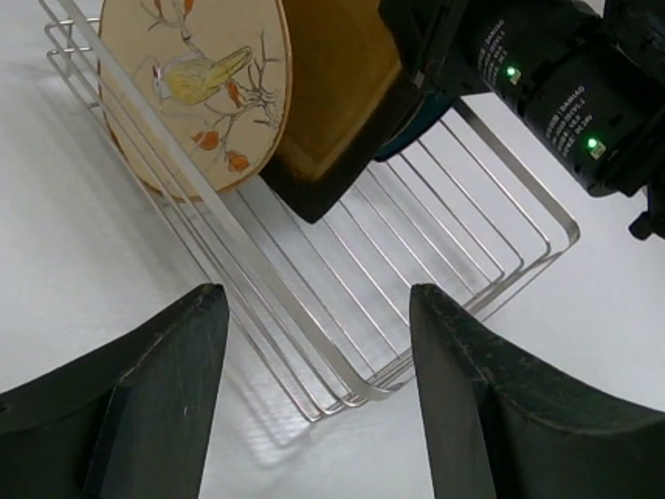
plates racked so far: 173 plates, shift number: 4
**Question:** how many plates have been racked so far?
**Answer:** 173 plates

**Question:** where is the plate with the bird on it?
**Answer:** it's standing in the metal wire rack, next to a brown and black plate.

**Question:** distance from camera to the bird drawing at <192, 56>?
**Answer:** ~0.409 meters

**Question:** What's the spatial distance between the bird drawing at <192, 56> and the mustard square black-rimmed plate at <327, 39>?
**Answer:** ~0.096 meters

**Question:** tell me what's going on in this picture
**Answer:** a gripper's dark fingers are pointed at a wire dish rack holding a few plates on a white surface, with a black robot arm reaching in from the upper right.

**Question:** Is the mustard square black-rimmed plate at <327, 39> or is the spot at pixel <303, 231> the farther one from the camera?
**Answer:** The spot at pixel <303, 231>

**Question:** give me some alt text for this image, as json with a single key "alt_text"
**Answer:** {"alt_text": "wrist camera view of a silver wire rack with upright plates, one decorated with a bird on a branch, and a black robot arm at the upper right"}

